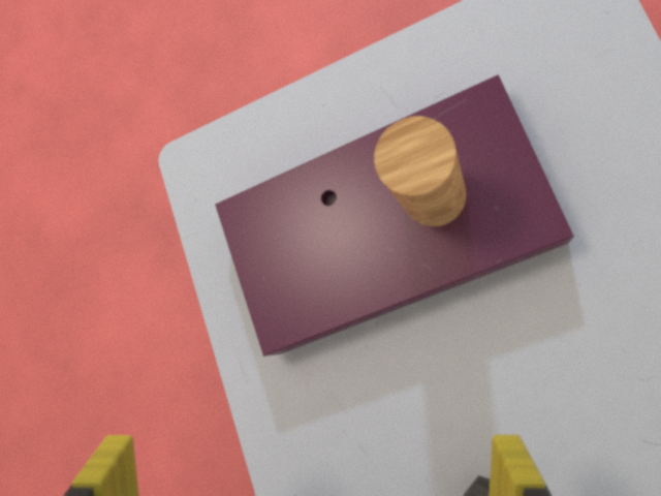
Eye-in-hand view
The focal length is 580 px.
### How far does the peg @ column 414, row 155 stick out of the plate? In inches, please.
2.1

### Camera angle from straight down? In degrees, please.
18

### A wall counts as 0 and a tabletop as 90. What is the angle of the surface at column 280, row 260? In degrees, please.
90

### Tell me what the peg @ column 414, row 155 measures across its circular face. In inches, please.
0.9

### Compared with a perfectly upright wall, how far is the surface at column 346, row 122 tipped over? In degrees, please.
90

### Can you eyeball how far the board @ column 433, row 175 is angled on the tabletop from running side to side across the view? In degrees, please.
20

